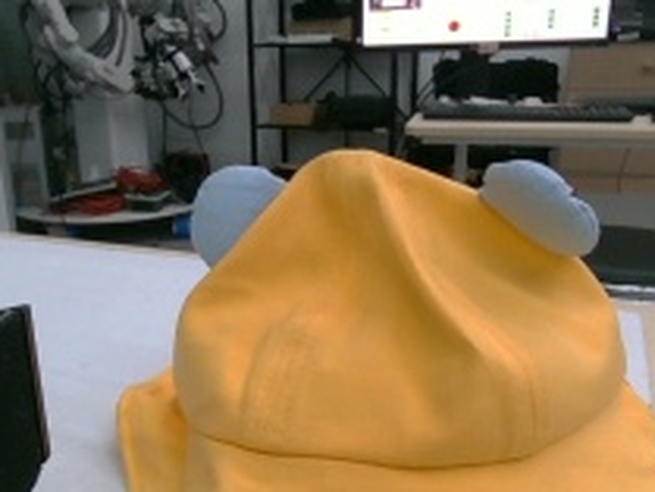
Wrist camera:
does the camera sit more than 0.4 meters from the yellow hat at pixel 399,393
If it isn't there, say skip.
Answer:
No
